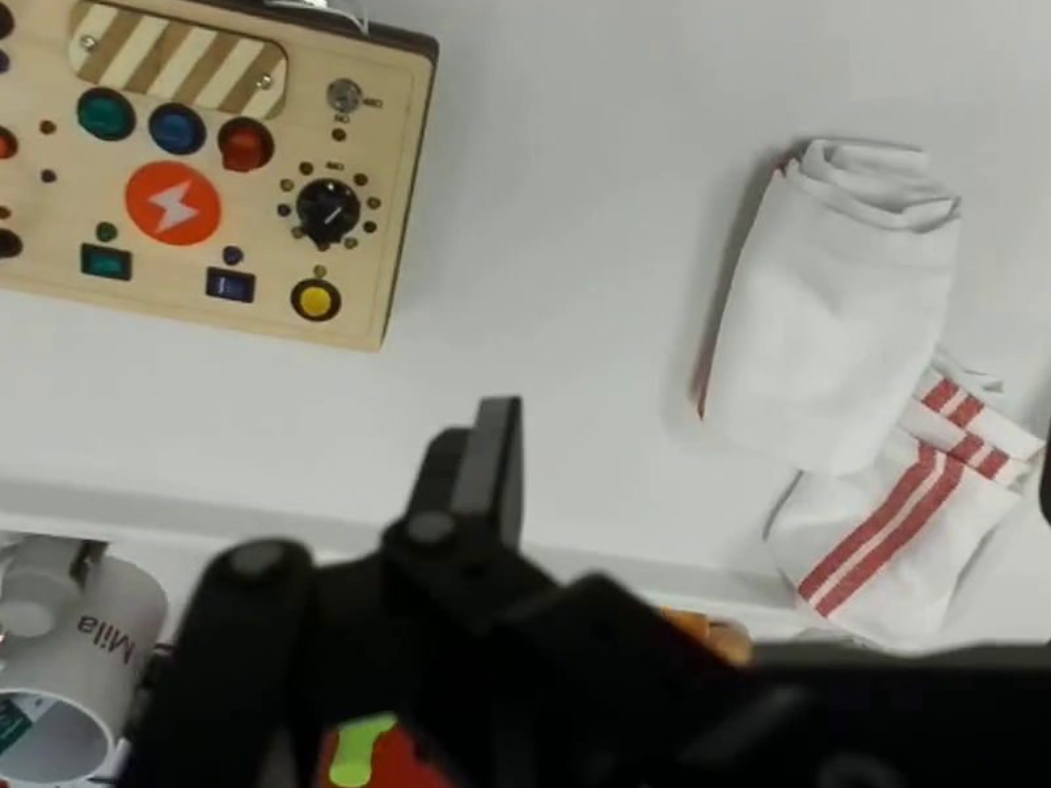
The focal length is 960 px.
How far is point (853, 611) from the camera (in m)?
0.582
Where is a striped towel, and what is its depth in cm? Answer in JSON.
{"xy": [879, 530], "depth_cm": 56.6}
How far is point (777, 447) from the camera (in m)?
0.515
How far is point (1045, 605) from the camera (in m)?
0.640
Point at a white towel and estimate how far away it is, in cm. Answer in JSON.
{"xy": [834, 314], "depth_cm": 46.1}
